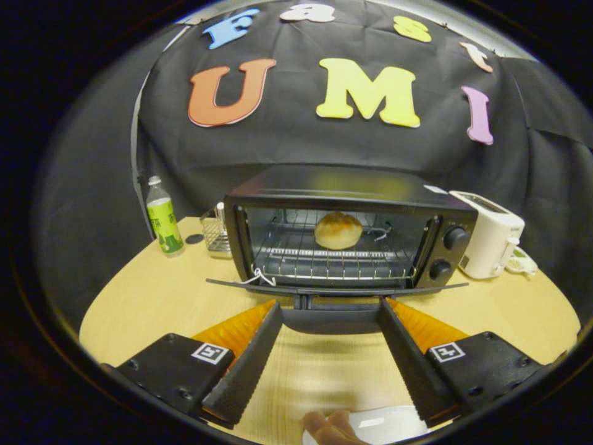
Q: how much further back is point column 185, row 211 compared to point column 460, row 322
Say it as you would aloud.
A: four hundred seventy-four millimetres
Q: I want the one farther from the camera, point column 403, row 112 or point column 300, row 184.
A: point column 403, row 112
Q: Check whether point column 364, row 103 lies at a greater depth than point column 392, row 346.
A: yes
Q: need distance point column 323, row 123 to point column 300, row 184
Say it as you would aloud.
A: four hundred six millimetres
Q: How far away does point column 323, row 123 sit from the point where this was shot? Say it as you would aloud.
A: five hundred thirty-eight millimetres
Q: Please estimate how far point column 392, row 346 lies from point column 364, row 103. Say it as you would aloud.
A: six hundred eighty-three millimetres
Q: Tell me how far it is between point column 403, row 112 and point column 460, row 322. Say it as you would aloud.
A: six hundred seventy-nine millimetres
